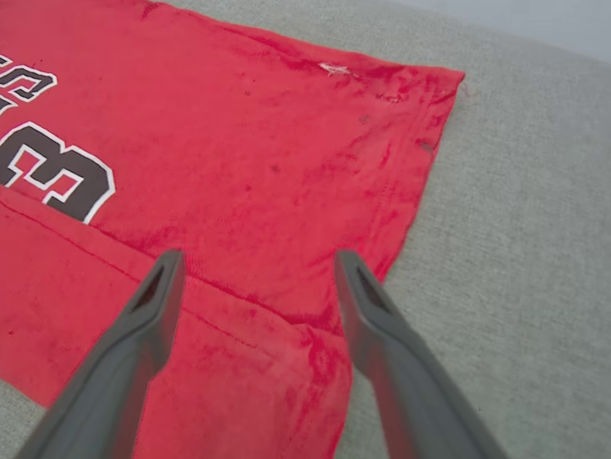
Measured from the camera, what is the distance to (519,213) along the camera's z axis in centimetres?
21.5

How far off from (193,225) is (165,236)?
15 mm

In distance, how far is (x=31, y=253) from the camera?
0.553 ft

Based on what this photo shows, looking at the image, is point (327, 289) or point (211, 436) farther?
point (327, 289)

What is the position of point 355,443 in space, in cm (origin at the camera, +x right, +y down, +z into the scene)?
(2.0, 8.7, 15.5)

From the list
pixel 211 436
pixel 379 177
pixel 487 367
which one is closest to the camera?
pixel 211 436

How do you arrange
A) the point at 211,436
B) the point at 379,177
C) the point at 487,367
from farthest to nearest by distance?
the point at 379,177
the point at 487,367
the point at 211,436

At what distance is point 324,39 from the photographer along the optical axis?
0.275 metres

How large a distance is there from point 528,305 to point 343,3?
0.850ft

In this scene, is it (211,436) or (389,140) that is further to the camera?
(389,140)

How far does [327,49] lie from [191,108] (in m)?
0.095

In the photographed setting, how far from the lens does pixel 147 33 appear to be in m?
0.258

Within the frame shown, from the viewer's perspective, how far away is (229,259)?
0.589ft

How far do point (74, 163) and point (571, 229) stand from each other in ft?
0.888

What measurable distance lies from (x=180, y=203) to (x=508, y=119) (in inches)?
8.13

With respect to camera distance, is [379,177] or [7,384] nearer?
[7,384]

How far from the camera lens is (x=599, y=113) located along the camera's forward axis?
0.268 metres

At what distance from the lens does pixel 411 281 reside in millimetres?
188

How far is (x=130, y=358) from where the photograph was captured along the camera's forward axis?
0.070 meters

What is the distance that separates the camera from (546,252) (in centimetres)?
20.6

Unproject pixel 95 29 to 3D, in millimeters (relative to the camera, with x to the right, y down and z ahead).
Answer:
(-152, -146, 256)

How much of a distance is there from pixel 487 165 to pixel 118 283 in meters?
0.209

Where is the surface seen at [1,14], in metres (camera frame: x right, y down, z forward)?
(-0.234, -0.168, 0.259)
